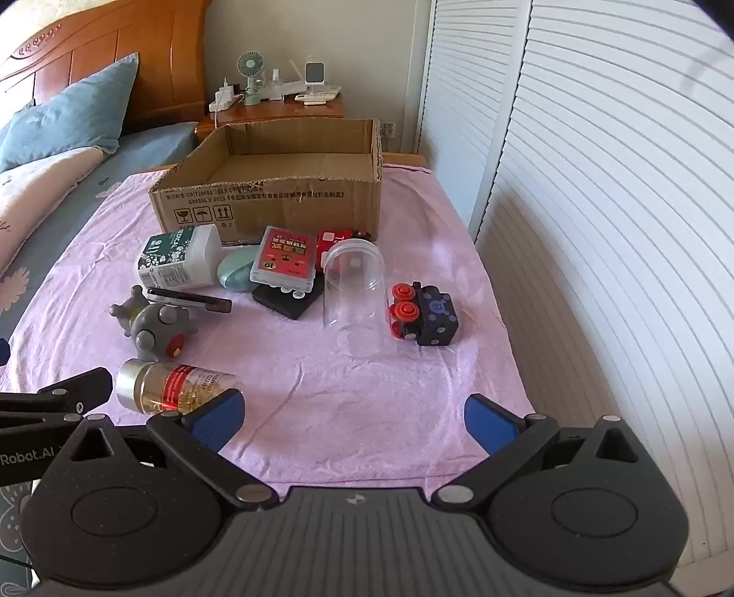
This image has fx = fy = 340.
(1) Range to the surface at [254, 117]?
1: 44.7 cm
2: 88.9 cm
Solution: 2
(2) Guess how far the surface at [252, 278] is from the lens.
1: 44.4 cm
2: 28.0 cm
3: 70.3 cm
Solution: 2
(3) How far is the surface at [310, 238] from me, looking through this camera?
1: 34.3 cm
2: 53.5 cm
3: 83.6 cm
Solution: 1
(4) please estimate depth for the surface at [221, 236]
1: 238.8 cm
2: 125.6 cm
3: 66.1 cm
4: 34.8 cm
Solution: 4
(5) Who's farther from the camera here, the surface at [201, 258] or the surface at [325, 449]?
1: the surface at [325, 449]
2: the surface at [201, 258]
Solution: 2
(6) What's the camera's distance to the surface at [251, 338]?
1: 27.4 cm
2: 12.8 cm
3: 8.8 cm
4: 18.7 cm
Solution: 1
